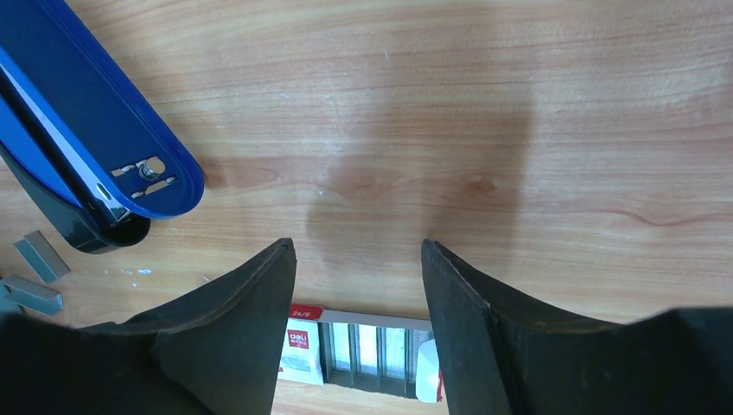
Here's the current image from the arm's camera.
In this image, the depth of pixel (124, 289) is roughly 205 millimeters.
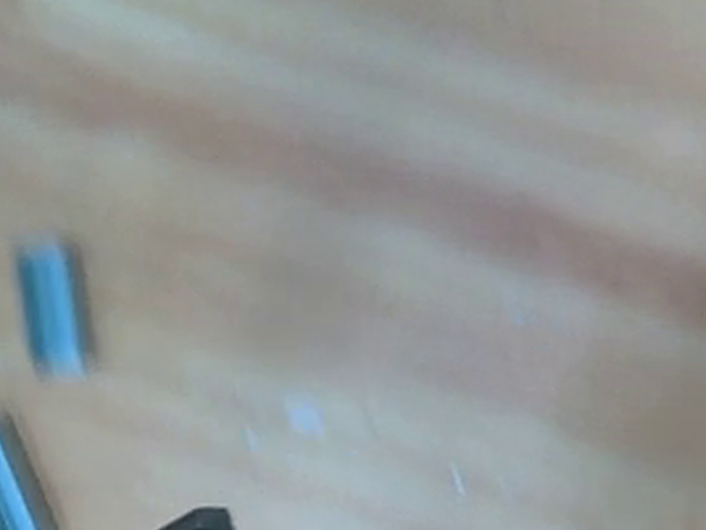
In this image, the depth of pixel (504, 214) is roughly 246 millimeters.
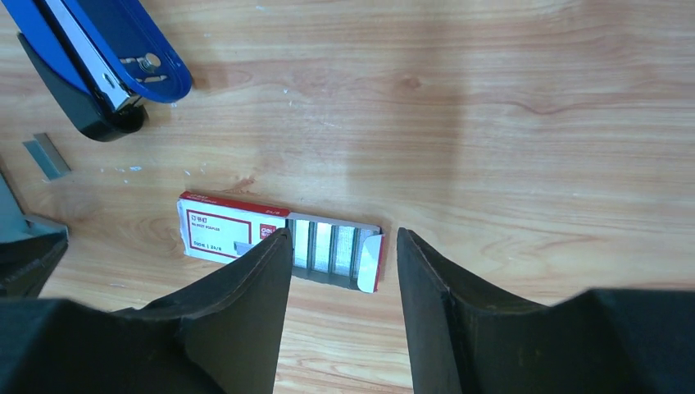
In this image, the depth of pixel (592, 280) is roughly 178 millimeters.
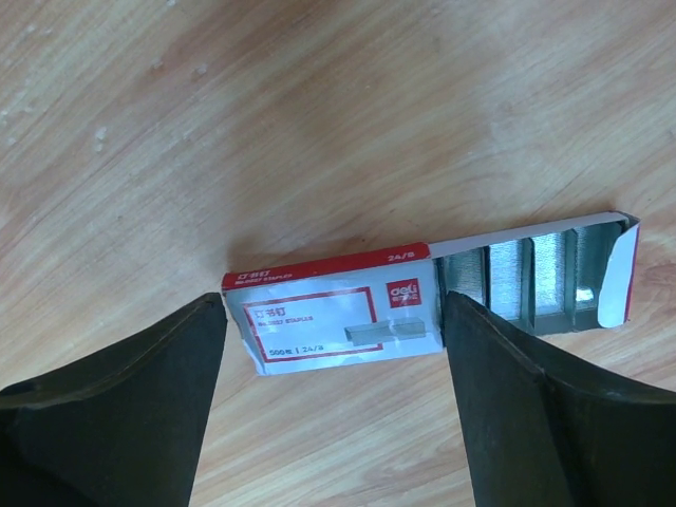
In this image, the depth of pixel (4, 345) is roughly 177 millimeters.
